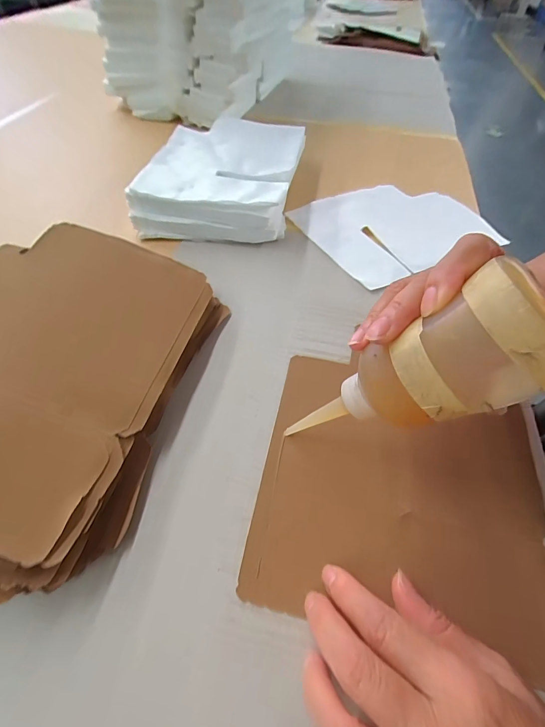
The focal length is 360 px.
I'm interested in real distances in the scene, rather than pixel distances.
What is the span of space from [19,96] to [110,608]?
2.750 ft

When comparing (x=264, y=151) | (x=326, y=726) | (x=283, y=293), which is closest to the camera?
(x=326, y=726)

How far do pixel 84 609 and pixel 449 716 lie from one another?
0.631 ft

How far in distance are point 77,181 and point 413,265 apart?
0.674 metres

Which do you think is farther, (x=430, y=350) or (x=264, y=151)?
(x=264, y=151)

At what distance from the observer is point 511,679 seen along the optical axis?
0.559ft

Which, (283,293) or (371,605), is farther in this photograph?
(283,293)

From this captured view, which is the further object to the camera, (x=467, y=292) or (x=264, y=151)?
(x=264, y=151)

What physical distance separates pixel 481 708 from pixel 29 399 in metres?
0.285

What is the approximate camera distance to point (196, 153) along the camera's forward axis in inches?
17.99

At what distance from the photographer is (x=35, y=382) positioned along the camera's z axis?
9.49 inches

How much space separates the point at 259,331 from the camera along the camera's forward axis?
34.3 cm

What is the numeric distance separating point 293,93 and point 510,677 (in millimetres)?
903

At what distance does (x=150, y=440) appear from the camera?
0.264 meters

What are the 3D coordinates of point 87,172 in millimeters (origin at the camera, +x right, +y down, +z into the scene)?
(-365, -376, 699)

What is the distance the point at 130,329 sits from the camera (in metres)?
0.294

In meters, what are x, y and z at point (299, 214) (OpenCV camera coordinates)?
(0.035, -0.191, 0.457)

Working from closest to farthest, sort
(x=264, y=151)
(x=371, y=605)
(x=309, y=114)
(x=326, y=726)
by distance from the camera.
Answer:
(x=326, y=726), (x=371, y=605), (x=264, y=151), (x=309, y=114)

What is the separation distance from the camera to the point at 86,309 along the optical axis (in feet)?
0.940

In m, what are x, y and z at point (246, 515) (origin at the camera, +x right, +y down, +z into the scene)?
(-0.018, 0.103, 0.240)

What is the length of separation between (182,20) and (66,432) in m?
0.606

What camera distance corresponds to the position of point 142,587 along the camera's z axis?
8.52 inches

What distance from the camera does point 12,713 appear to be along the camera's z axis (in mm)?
180
